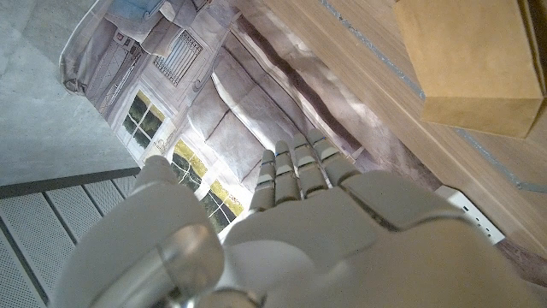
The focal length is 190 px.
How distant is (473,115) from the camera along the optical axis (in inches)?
7.77

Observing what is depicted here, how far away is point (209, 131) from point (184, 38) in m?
0.39

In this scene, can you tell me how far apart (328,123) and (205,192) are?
531mm

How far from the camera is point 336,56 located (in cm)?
49.7

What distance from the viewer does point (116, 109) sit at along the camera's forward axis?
2.842ft

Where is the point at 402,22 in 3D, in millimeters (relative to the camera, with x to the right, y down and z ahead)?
(159, -148, 227)

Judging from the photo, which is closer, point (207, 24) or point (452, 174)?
point (452, 174)

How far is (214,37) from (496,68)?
29.49 inches

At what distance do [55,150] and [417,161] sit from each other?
1.80 m

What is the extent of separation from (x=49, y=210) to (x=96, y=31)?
3.277ft

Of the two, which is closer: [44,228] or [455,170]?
[455,170]

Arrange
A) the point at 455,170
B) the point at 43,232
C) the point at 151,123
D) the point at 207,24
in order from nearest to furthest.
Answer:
the point at 455,170 < the point at 207,24 < the point at 151,123 < the point at 43,232

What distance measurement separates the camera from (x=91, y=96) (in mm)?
921

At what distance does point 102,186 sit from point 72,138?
0.42m

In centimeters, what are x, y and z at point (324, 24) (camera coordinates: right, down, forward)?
(12.2, -27.2, 42.3)

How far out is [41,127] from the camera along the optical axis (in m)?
0.99

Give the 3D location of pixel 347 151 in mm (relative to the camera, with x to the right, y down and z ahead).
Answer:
(256, -22, 626)

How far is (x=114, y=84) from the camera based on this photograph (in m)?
0.87

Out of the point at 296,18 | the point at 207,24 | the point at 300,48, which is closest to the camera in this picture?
the point at 296,18

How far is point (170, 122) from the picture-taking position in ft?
2.65

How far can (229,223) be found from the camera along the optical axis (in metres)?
0.75

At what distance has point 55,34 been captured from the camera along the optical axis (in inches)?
30.45
